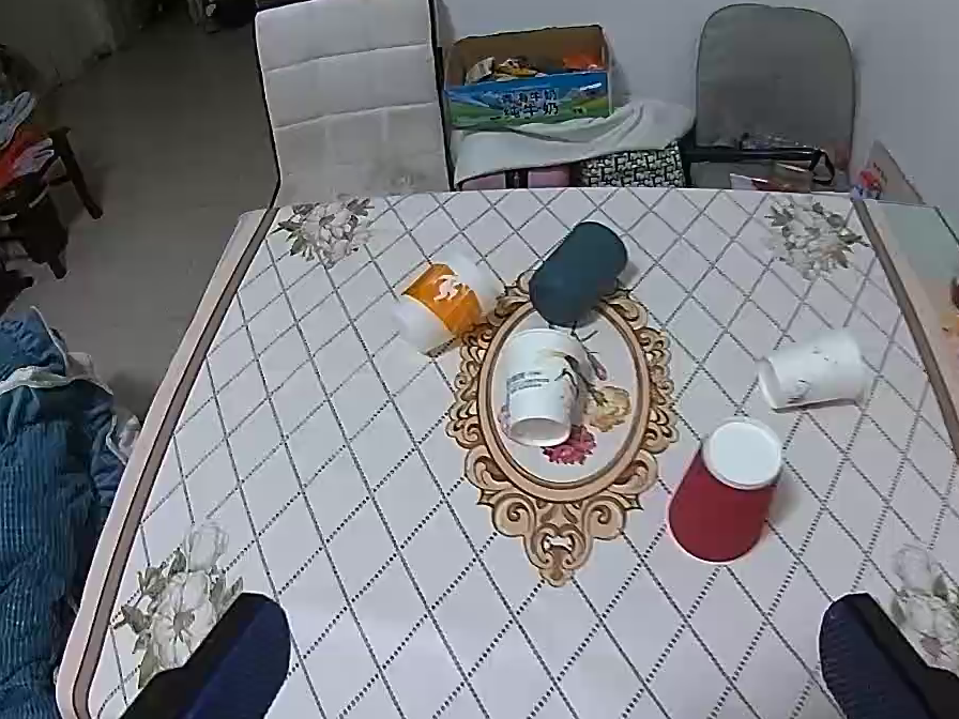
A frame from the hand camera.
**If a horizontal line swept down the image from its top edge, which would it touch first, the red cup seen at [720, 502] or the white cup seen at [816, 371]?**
the white cup

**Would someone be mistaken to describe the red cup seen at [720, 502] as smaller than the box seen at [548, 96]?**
no

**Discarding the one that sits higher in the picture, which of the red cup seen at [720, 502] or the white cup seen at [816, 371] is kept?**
the red cup

